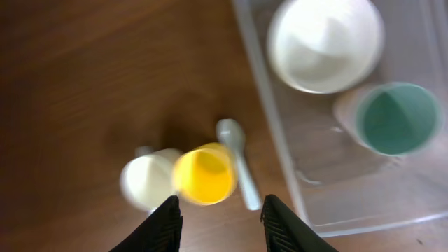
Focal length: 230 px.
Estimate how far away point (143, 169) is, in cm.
32.6
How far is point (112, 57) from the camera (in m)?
0.39
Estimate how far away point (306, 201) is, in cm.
37.2
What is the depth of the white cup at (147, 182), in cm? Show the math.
True size: about 8.5 cm
Edge pixels: (144, 210), (152, 153)
Size in pixels = sqrt((152 - 144)^2 + (210 - 153)^2) = 58 px
Depth = focal length * true size / size in pixels = 230 * 8.5 / 58 = 33.7 cm
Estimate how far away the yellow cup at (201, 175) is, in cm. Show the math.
True size: about 8.7 cm
Edge pixels: (174, 184), (233, 166)
Size in pixels = sqrt((233 - 174)^2 + (184 - 166)^2) = 62 px
Depth = focal length * true size / size in pixels = 230 * 8.7 / 62 = 32.3 cm
